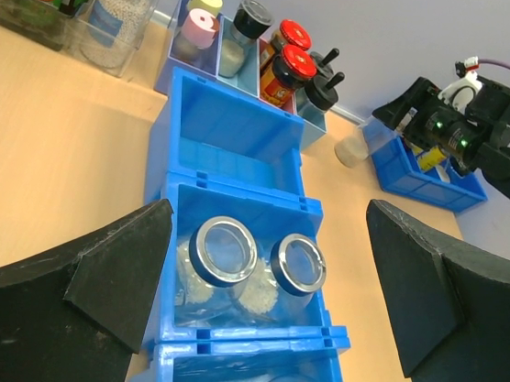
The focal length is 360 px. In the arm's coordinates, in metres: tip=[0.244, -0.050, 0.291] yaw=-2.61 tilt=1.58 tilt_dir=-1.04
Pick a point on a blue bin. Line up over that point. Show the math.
Blue bin: at (173, 363)
Spot straight below the gripper: (96, 345)
Error right in the image ≈ 0.047 m
Error up in the image ≈ -0.023 m
Image right, in the arm's axes = (cos(yaw), sin(yaw)) = (cos(-2.61), sin(-2.61)) = (-0.862, -0.507)
Image up, in the arm's axes = (-sin(yaw), cos(yaw)) = (0.507, -0.862)
Move = error right × image right + error up × image up = 0.047 × (-0.862, -0.507) + (-0.023) × (0.507, -0.862) = (-0.052, -0.004) m
New position = tip + move = (0.244, -0.050) + (-0.052, -0.004) = (0.192, -0.054) m
Length of the move = √((-0.052)² + (-0.004)²) = 0.052 m
Lined up before moving (within 0.02 m)? 0.052 ≥ 0.02, so no
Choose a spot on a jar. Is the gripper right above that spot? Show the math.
Jar: at (292, 68)
Spot straight below the gripper: (96, 345)
Error right in the image ≈ 0.136 m
Error up in the image ≈ 0.383 m
Image right, in the arm's axes = (cos(yaw), sin(yaw)) = (cos(-2.61), sin(-2.61)) = (-0.862, -0.507)
Image up, in the arm's axes = (-sin(yaw), cos(yaw)) = (0.507, -0.862)
Move = error right × image right + error up × image up = 0.136 × (-0.862, -0.507) + 0.383 × (0.507, -0.862) = (0.077, -0.399) m
New position = tip + move = (0.244, -0.050) + (0.077, -0.399) = (0.321, -0.449) m
Length of the move = √(0.077² + (-0.399)²) = 0.406 m
Lined up (within 0.02 m)? 0.406 ≥ 0.02, so no
